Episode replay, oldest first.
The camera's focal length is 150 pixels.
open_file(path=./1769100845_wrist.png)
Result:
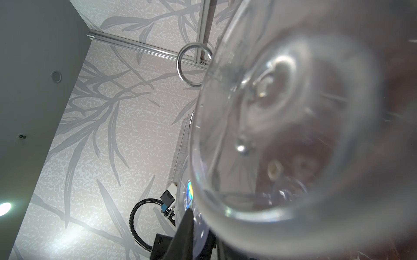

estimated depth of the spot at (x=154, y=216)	25.9 inches
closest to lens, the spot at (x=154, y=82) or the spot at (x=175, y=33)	The spot at (x=175, y=33)
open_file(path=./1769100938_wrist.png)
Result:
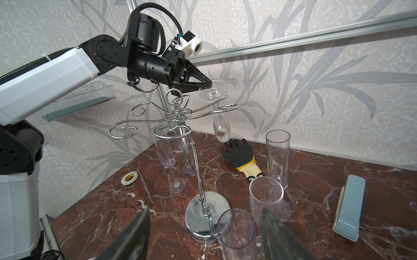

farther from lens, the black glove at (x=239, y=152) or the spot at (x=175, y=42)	The black glove at (x=239, y=152)
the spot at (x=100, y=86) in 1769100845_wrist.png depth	28.3 inches
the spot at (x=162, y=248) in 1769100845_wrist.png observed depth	11.5 inches
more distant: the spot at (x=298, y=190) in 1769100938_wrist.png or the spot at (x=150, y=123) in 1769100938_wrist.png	The spot at (x=150, y=123) in 1769100938_wrist.png
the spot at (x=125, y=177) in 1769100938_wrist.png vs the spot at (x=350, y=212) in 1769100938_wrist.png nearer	The spot at (x=350, y=212) in 1769100938_wrist.png
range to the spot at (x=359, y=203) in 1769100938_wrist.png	13.4 inches
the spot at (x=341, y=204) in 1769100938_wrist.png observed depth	14.0 inches
